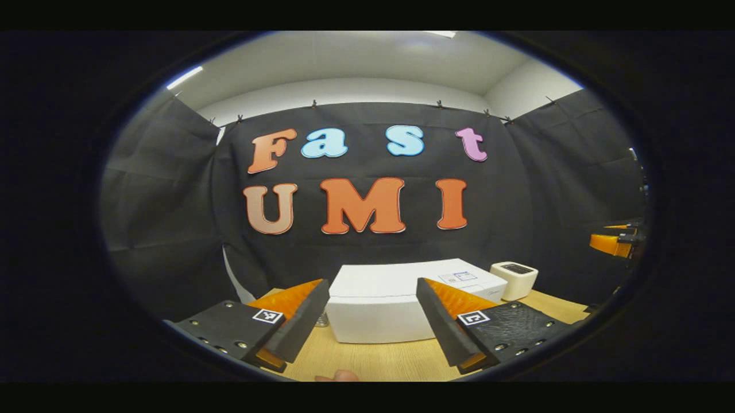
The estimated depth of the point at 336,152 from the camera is 0.885 m.
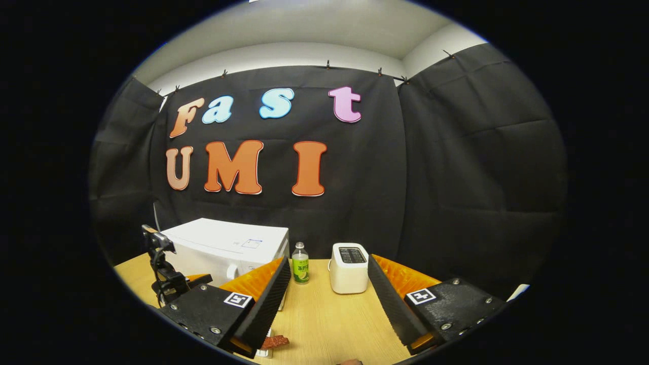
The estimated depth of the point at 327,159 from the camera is 0.814 m.
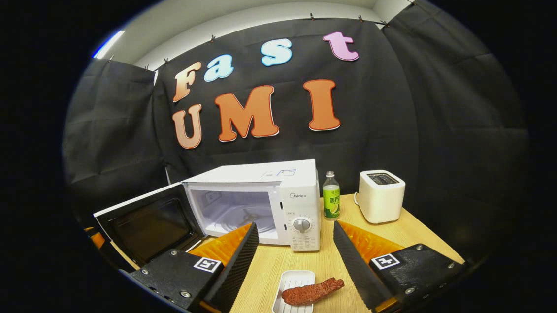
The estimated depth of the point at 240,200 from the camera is 0.679 m.
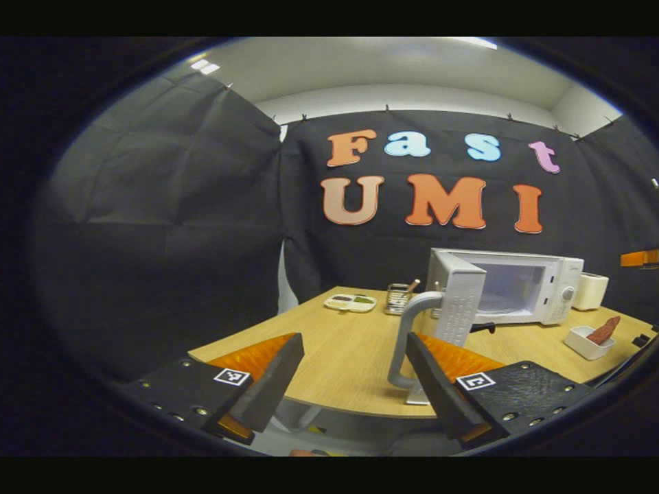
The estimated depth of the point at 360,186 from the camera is 1.063 m.
